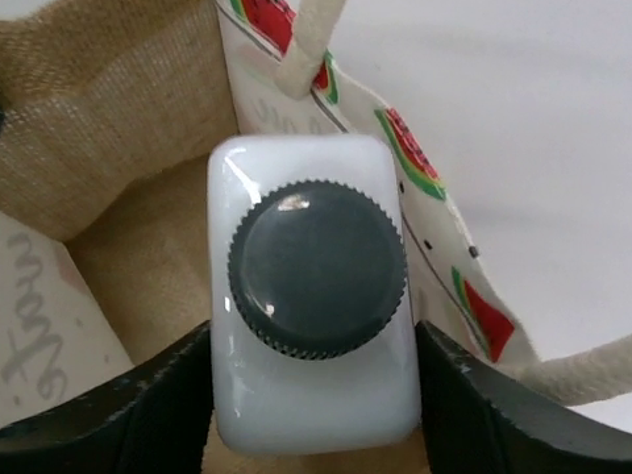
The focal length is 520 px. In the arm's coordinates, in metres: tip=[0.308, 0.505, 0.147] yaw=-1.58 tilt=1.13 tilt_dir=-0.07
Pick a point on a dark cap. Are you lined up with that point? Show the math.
Dark cap: pixel (317, 262)
Where the gripper would land if lowered vertically: (314, 333)
Error right in the picture ≈ -0.006 m
Error up in the picture ≈ 0.008 m
Picture right, in the arm's axes = (cos(yaw), sin(yaw)) = (cos(-1.58), sin(-1.58)) = (-0.009, -1.000)
Picture up, in the arm's axes = (-sin(yaw), cos(yaw)) = (1.000, -0.009)
Move = error right * picture right + error up * picture up = -0.006 * (-0.009, -1.000) + 0.008 * (1.000, -0.009) = (0.008, 0.006) m
New position = tip + move = (0.308, 0.505) + (0.008, 0.006) = (0.316, 0.511) m
Distance to move = sqrt(0.008^2 + 0.006^2) = 0.010 m
Lined up (within 0.02 m)? 0.010 < 0.02, so yes
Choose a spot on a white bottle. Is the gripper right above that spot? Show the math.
White bottle: pixel (315, 339)
Where the gripper would land if lowered vertically: (314, 333)
Error right in the picture ≈ -0.007 m
Error up in the picture ≈ -0.006 m
Picture right, in the arm's axes = (cos(yaw), sin(yaw)) = (cos(-1.58), sin(-1.58)) = (-0.009, -1.000)
Picture up, in the arm's axes = (-sin(yaw), cos(yaw)) = (1.000, -0.009)
Move = error right * picture right + error up * picture up = -0.007 * (-0.009, -1.000) + (-0.006) * (1.000, -0.009) = (-0.006, 0.007) m
New position = tip + move = (0.308, 0.505) + (-0.006, 0.007) = (0.302, 0.512) m
Distance to move = sqrt((-0.006)^2 + 0.007^2) = 0.009 m
Lined up (within 0.02 m)? 0.009 < 0.02, so yes
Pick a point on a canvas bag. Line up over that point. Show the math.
Canvas bag: pixel (40, 179)
Where the gripper would land if lowered vertically: (314, 333)
Error right in the picture ≈ -0.099 m
Error up in the picture ≈ 0.060 m
Picture right, in the arm's axes = (cos(yaw), sin(yaw)) = (cos(-1.58), sin(-1.58)) = (-0.009, -1.000)
Picture up, in the arm's axes = (-sin(yaw), cos(yaw)) = (1.000, -0.009)
Move = error right * picture right + error up * picture up = -0.099 * (-0.009, -1.000) + 0.060 * (1.000, -0.009) = (0.061, 0.098) m
New position = tip + move = (0.308, 0.505) + (0.061, 0.098) = (0.369, 0.603) m
Distance to move = sqrt(0.061^2 + 0.098^2) = 0.115 m
Lined up before moving (within 0.02 m)? 0.115 >= 0.02, so no
